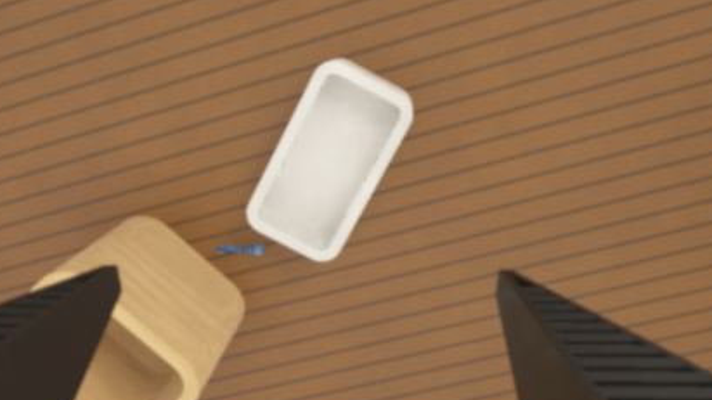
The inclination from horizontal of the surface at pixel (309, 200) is 0 deg.
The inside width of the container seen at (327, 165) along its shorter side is 4.2 cm.
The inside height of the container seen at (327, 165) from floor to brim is 1.7 cm.
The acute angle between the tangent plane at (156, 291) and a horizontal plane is 90 deg.
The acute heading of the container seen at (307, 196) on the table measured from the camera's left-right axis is 63 deg.
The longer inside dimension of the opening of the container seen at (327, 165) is 8.8 cm.
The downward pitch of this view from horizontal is 71 deg.
